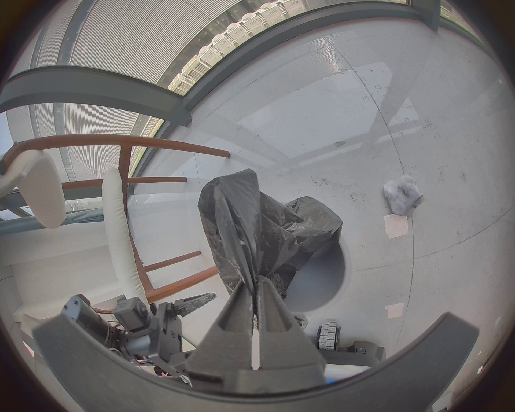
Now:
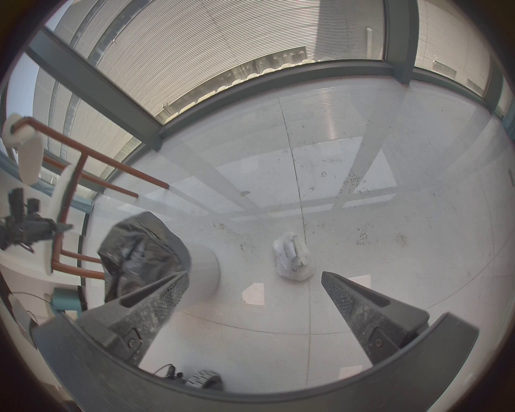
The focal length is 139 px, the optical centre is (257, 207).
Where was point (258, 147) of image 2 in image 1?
[334, 93]
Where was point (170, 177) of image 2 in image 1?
[226, 147]
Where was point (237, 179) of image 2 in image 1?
[325, 130]
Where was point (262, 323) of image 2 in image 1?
[379, 260]
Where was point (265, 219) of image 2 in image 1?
[369, 166]
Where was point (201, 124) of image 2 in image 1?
[237, 80]
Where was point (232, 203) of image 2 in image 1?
[329, 156]
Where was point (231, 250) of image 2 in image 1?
[341, 202]
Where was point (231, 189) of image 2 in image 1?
[322, 141]
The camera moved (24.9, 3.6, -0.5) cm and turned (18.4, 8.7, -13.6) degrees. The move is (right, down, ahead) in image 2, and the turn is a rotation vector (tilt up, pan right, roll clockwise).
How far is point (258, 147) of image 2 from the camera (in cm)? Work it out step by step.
In image 1: (334, 93)
Lens distortion: too large to triangulate
Estimated depth ≈ 47.1 cm
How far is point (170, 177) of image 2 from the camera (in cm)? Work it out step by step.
In image 1: (226, 147)
Lens distortion: too large to triangulate
Estimated depth ≈ 61.4 cm
